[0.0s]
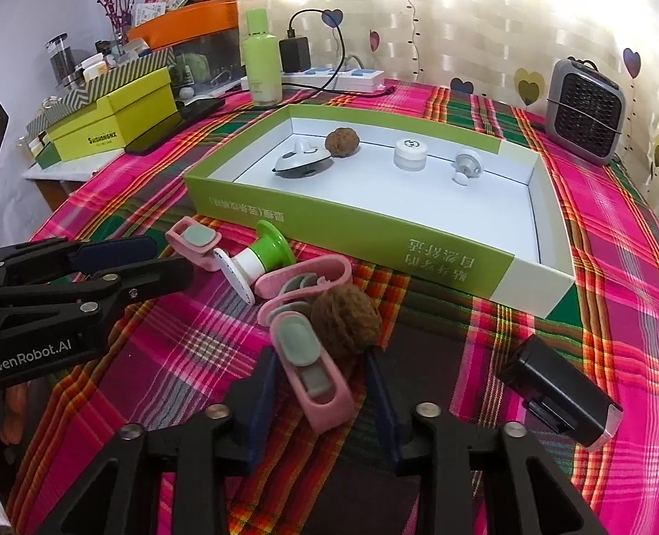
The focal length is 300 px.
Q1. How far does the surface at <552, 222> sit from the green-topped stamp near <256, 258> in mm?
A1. 178 mm

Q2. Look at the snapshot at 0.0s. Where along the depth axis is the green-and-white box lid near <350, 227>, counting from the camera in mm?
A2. 149 mm

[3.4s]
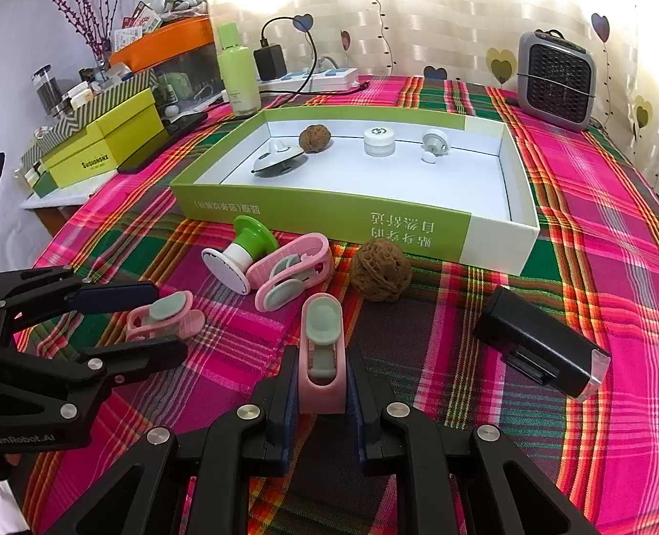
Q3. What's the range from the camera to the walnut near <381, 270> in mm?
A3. 129 mm

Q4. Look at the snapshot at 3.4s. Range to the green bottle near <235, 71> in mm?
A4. 342 mm

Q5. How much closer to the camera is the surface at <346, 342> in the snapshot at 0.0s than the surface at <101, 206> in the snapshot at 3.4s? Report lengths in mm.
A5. 178 mm

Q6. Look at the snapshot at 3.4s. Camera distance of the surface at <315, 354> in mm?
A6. 109 mm

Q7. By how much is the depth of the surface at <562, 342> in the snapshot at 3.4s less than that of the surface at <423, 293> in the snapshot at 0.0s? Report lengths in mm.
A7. 58 mm

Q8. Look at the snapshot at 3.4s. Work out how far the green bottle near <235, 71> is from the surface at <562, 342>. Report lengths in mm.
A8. 460 mm

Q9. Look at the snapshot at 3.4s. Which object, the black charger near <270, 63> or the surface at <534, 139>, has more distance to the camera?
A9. the black charger near <270, 63>

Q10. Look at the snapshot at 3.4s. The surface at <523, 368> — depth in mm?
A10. 105 mm

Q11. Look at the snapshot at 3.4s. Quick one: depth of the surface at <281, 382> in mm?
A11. 91 mm

